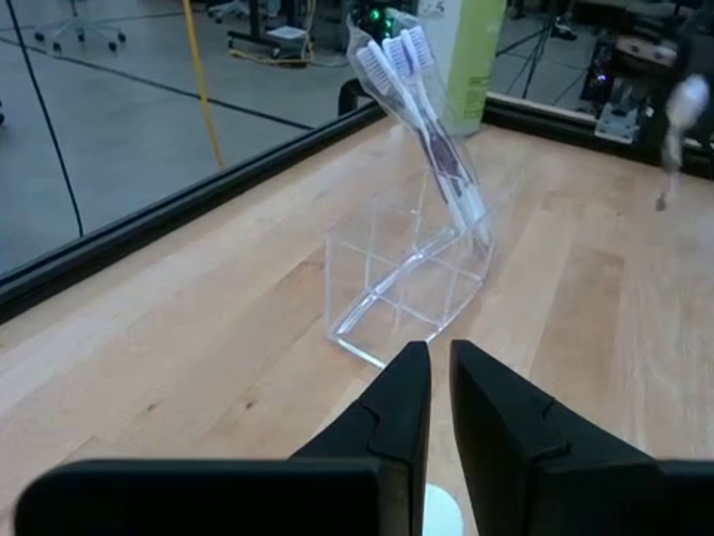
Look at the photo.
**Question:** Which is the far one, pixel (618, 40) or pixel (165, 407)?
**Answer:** My answer is pixel (618, 40).

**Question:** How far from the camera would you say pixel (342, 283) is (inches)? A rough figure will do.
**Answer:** It's 14 inches away.

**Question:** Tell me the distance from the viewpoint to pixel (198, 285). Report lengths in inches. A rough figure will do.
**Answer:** It's 14 inches away.

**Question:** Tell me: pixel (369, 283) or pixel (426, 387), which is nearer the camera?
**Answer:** That would be pixel (426, 387).

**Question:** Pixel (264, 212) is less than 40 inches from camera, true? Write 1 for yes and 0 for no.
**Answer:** 1

